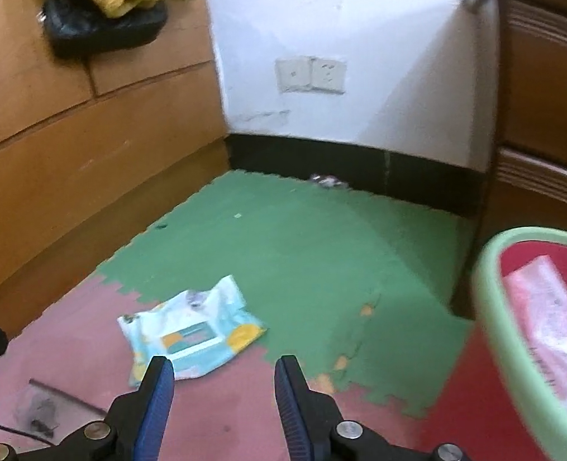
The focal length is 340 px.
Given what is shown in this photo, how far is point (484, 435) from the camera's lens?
0.21 metres

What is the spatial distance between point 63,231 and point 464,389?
67.7cm

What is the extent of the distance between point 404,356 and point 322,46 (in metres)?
0.69

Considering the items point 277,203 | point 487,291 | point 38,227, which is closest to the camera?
point 487,291

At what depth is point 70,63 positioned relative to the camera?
0.49 m

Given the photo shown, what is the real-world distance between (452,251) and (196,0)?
85.3 cm

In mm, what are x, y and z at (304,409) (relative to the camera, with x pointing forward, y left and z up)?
(87, -7, -49)

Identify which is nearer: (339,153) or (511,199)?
(511,199)

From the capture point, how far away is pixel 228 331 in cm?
49.9

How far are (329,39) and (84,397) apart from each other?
0.88 m

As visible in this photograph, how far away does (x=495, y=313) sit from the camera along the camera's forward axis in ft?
0.62

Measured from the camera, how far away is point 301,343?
0.50 m

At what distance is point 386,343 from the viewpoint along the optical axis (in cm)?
48.8

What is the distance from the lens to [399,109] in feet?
2.46

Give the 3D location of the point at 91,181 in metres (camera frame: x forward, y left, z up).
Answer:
(0.599, 0.372, 0.107)

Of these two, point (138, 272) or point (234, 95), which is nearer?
point (138, 272)

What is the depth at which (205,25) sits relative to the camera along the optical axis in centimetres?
78.8

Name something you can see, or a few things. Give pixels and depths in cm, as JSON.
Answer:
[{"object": "wooden wardrobe", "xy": [1, 137], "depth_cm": 40.6}]
